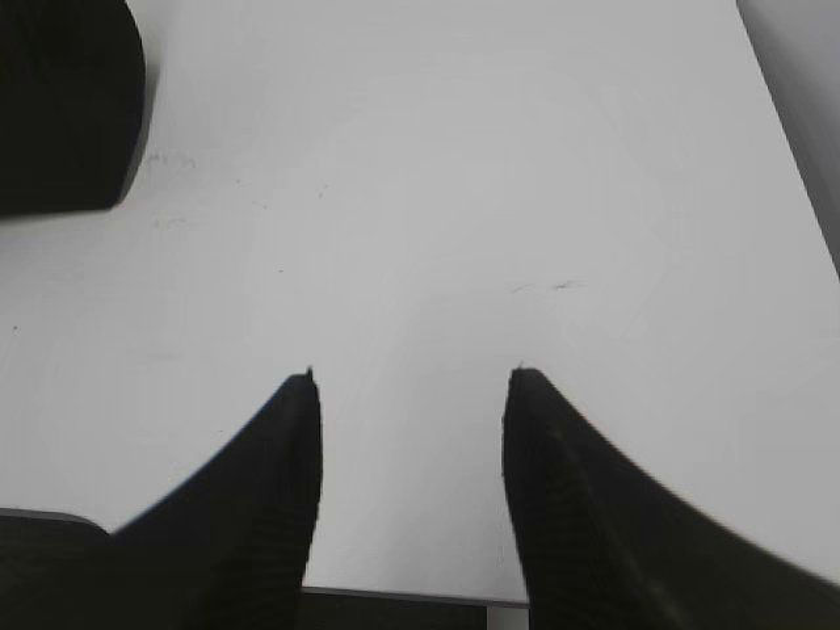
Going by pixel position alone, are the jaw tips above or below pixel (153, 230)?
below
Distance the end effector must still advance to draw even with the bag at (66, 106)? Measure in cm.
about 27.9 cm
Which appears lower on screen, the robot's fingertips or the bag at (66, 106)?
the robot's fingertips
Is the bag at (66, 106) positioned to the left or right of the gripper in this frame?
left
